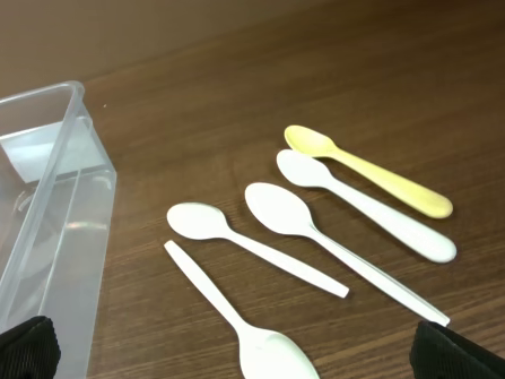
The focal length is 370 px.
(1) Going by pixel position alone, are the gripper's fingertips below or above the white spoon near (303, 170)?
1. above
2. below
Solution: 2.
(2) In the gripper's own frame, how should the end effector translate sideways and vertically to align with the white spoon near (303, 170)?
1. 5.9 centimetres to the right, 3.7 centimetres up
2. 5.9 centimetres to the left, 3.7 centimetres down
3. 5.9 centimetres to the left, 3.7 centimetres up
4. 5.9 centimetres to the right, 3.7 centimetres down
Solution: 4.
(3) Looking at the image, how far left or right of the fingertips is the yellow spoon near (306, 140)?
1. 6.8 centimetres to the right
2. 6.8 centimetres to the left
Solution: 1.
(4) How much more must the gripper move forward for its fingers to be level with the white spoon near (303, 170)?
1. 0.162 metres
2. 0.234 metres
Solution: 2.
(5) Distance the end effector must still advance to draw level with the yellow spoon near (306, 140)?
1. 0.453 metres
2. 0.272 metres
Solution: 2.
